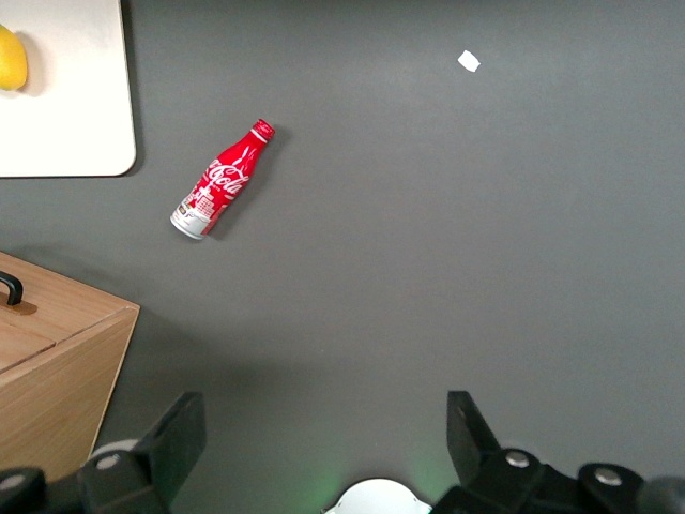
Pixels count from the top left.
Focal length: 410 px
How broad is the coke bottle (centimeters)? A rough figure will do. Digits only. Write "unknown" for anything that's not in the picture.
5
